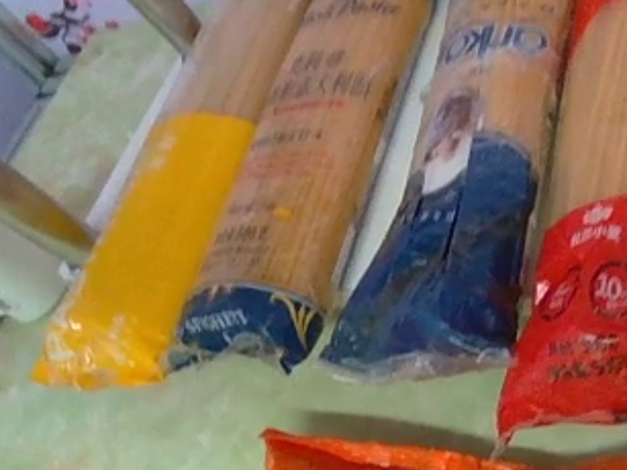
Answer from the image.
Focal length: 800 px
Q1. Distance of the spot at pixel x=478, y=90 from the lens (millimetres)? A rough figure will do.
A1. Approximately 326 millimeters.

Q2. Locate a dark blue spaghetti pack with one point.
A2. x=303, y=160

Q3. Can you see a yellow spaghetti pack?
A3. yes

